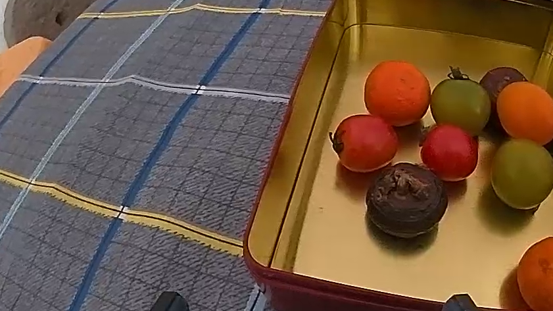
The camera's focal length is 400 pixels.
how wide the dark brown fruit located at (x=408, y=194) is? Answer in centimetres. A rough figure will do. The width across the dark brown fruit located at (x=408, y=194) works out to 4 cm.
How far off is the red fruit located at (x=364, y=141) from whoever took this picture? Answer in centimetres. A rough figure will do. The camera sees the red fruit located at (x=364, y=141) at a depth of 21 cm.
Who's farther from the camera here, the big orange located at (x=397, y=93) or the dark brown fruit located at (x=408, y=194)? When the big orange located at (x=397, y=93) and the dark brown fruit located at (x=408, y=194) are compared by camera distance, the farther is the big orange.
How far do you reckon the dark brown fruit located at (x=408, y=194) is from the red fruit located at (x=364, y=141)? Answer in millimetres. The estimated distance from the red fruit located at (x=364, y=141) to the dark brown fruit located at (x=408, y=194) is 38 mm.
